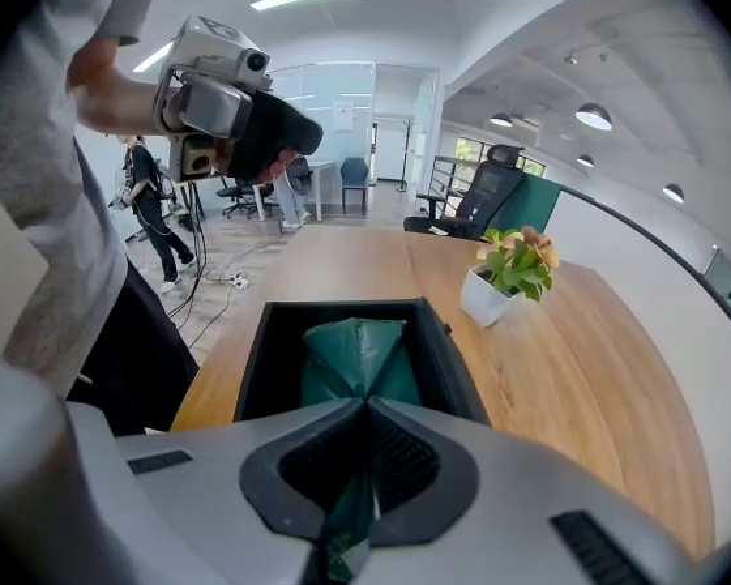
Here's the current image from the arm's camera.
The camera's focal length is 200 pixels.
Estimate, in the real 3D scene, the distance from pixel 230,337 to pixel 426,162.
A) 7.46 m
B) 3.63 m
Answer:
B)
Okay, pixel 410,154 versus pixel 196,312: which one's closer to the camera?
A) pixel 196,312
B) pixel 410,154
Answer:
A)
Find the distance between pixel 447,153 and the camera.
A) 4.04 m
B) 6.30 m
Answer:
A)
Work out how far pixel 426,162 is from the camera's viewpoint.
A) 1.53 m
B) 5.32 m
C) 9.92 m
D) 2.85 m
Answer:
D)
Is it more than 0.1 m from the camera to pixel 230,337?
A) Yes
B) No
Answer:
A)
